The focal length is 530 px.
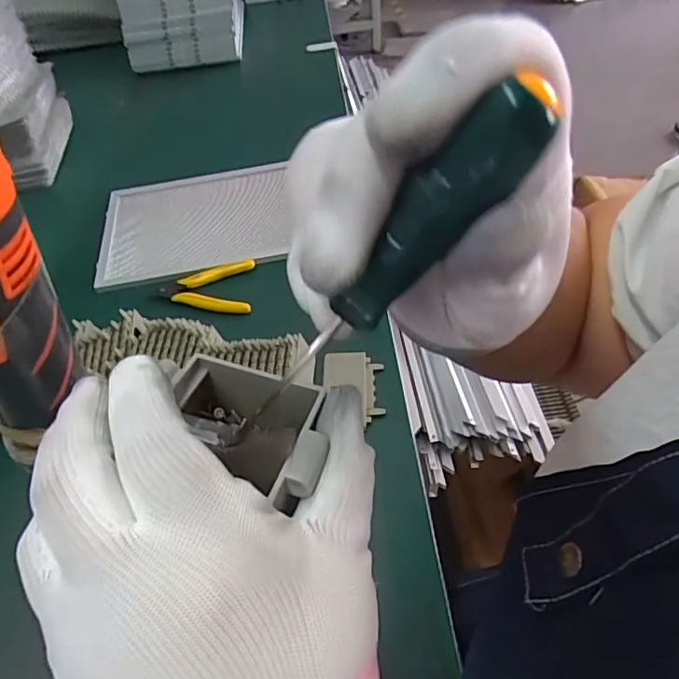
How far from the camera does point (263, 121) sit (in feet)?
4.183

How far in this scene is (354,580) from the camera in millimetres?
162

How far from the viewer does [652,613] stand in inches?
7.19

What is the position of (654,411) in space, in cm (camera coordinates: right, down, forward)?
(13.3, 3.0, 22.4)

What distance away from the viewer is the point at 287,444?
0.174 m

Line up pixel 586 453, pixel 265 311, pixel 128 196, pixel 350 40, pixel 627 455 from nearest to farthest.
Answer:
pixel 627 455 < pixel 586 453 < pixel 265 311 < pixel 128 196 < pixel 350 40

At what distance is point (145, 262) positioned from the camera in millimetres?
808

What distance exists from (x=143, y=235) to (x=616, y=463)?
0.718 metres

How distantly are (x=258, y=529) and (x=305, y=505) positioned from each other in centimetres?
2.9

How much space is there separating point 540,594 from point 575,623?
1.9cm

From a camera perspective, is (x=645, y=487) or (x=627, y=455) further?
(x=627, y=455)

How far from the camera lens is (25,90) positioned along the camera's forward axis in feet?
2.515

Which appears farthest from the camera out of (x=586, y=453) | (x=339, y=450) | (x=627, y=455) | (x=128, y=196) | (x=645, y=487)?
(x=128, y=196)

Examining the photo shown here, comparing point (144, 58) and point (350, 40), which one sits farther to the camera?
point (350, 40)

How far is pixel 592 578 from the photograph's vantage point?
207 millimetres

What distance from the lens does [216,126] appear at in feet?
4.021

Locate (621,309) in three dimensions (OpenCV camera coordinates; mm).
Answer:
(141, -15, 266)

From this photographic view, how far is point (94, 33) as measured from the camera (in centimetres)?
118.1

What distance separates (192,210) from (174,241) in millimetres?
56

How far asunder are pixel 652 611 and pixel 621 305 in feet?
0.466

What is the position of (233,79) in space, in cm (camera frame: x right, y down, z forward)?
(-22.6, -55.3, 113.3)

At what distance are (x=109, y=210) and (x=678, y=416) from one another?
746 mm

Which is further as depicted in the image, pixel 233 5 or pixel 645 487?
pixel 233 5
